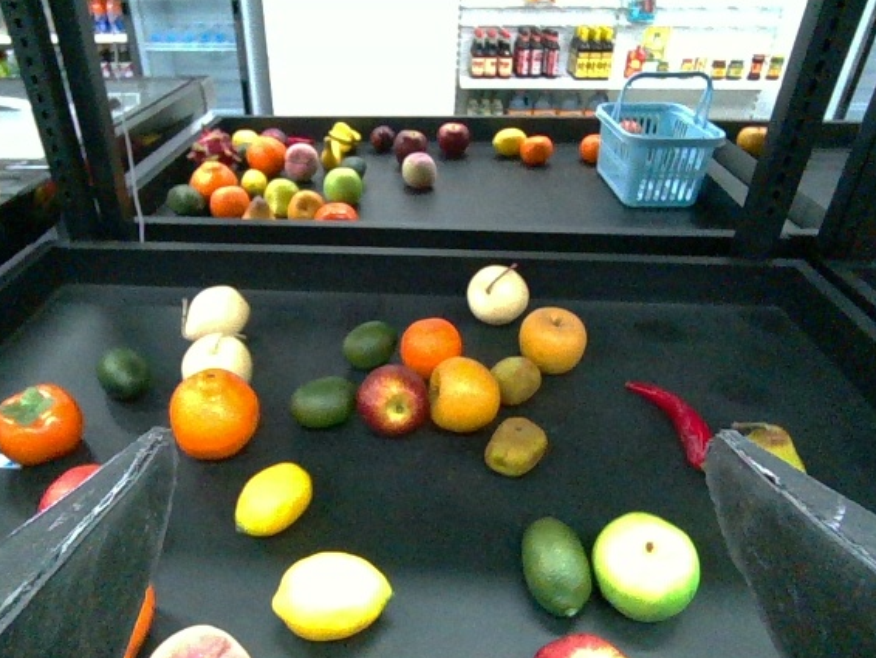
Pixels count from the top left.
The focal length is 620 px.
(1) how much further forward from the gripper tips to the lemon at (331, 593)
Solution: 241 millimetres
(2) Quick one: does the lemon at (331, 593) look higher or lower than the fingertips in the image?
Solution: lower
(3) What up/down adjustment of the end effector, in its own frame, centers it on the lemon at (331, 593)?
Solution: down by 375 millimetres
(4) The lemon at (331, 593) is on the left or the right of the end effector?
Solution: left
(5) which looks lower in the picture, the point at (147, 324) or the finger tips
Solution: the finger tips
